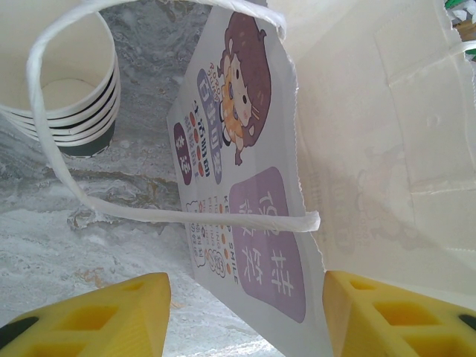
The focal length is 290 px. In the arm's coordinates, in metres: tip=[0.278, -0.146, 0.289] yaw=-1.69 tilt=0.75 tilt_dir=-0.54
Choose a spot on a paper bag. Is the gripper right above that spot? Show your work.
Paper bag: pixel (382, 115)
Spot straight below the gripper: (165, 256)
Gap right in the picture ≈ 0.130 m
Gap up in the picture ≈ 0.106 m
Picture right, in the arm's axes = (cos(yaw), sin(yaw)) = (cos(-1.69), sin(-1.69)) = (-0.119, -0.993)
Picture up, in the arm's axes = (-sin(yaw), cos(yaw)) = (0.993, -0.119)
Move = gap right × picture right + gap up × picture up = 0.130 × (-0.119, -0.993) + 0.106 × (0.993, -0.119) = (0.090, -0.142) m
Target = tip + move = (0.278, -0.146) + (0.090, -0.142) = (0.368, -0.288) m
Distance to move = √(0.090² + (-0.142)²) = 0.168 m
Lined up (within 0.02 m)? 0.168 ≥ 0.02, so no
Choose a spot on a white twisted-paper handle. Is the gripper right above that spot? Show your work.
White twisted-paper handle: pixel (308, 223)
Spot straight below the gripper: (165, 256)
Gap right in the picture ≈ 0.019 m
Gap up in the picture ≈ 0.021 m
Picture right, in the arm's axes = (cos(yaw), sin(yaw)) = (cos(-1.69), sin(-1.69)) = (-0.119, -0.993)
Picture up, in the arm's axes = (-sin(yaw), cos(yaw)) = (0.993, -0.119)
Move = gap right × picture right + gap up × picture up = 0.019 × (-0.119, -0.993) + 0.021 × (0.993, -0.119) = (0.019, -0.021) m
Target = tip + move = (0.278, -0.146) + (0.019, -0.021) = (0.297, -0.167) m
Distance to move = √(0.019² + (-0.021)²) = 0.028 m
Lined up (within 0.02 m)? 0.028 ≥ 0.02, so no
